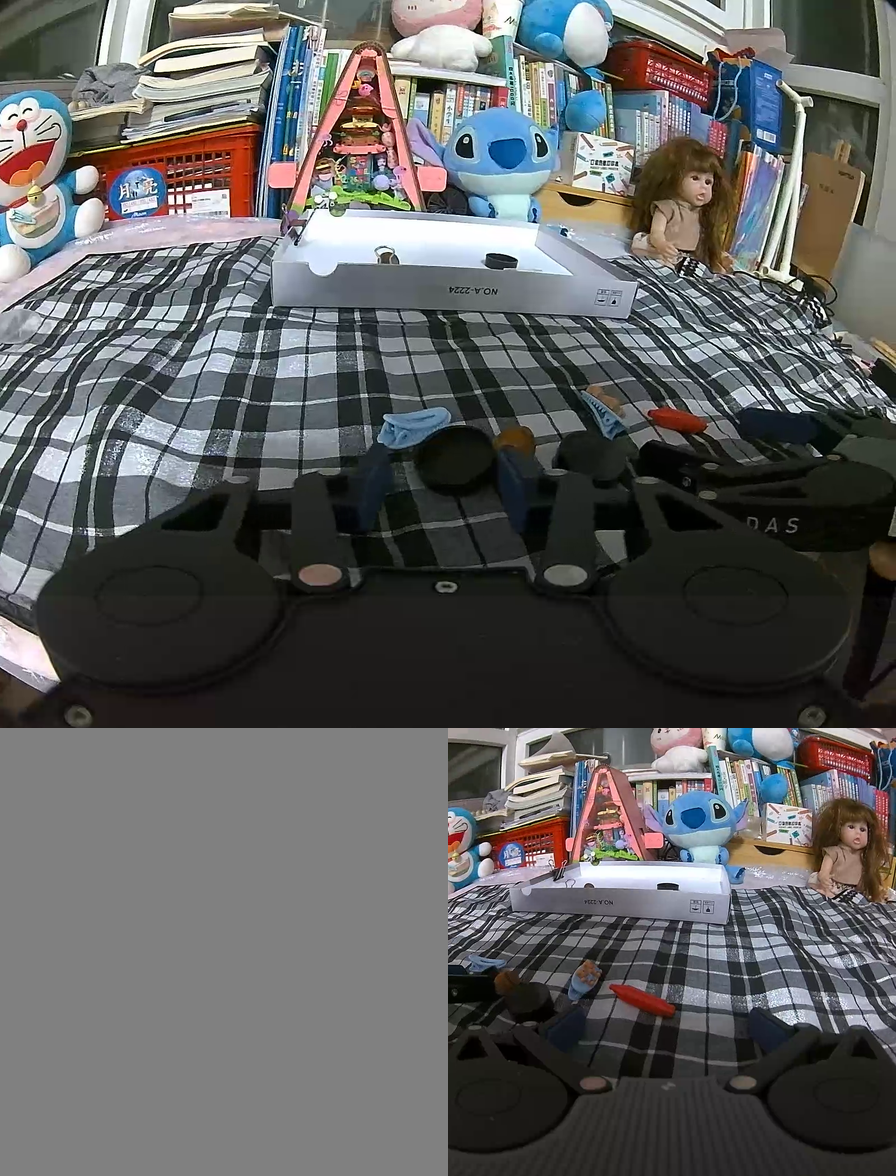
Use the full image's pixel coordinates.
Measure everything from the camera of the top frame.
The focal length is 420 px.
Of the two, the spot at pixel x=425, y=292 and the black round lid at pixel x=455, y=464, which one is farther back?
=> the spot at pixel x=425, y=292
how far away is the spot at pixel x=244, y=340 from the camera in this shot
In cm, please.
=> 23 cm
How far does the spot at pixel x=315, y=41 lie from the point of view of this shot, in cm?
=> 44 cm
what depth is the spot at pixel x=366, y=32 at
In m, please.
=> 0.67 m
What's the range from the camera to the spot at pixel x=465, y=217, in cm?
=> 50 cm
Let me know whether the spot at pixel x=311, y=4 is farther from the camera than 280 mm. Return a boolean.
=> true
